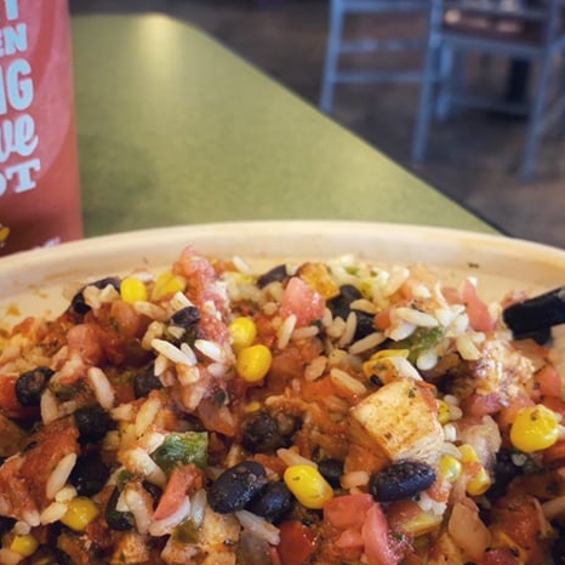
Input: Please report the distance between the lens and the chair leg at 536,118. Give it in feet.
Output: The chair leg at 536,118 sits about 12.4ft away.
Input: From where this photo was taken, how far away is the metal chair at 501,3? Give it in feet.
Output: Maybe 12.4ft.
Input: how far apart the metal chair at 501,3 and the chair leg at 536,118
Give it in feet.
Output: Estimated: 1.1ft.
